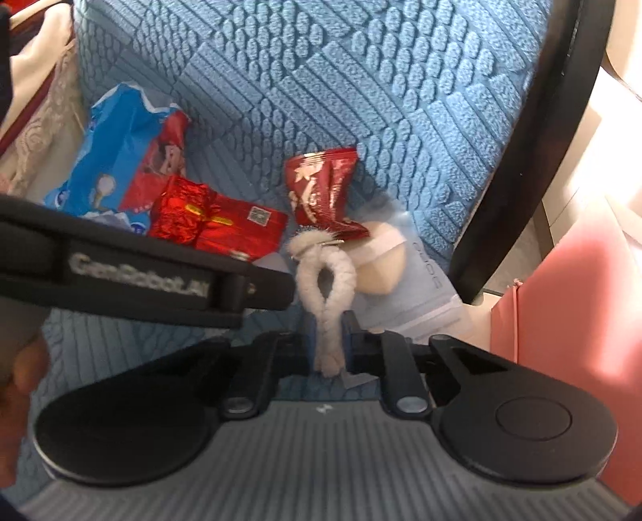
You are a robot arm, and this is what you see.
> Estimate how far from the lens the pink box at (570,313) is. Tell me briefly.
I'd estimate 104 millimeters.
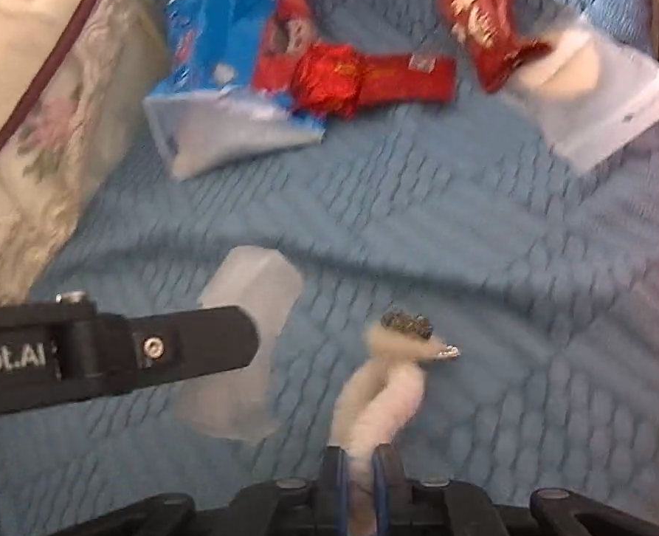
> Estimate how far from the lens the blue quilt at (421,226) is. Tell me briefly.
I'd estimate 256 millimeters.
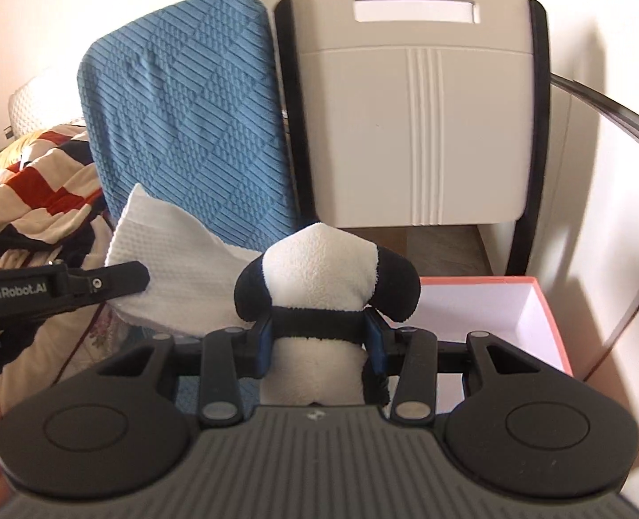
> Estimate how far from the lens the beige folded chair at (414,109) is. Tell me briefly.
I'd estimate 353 millimeters.
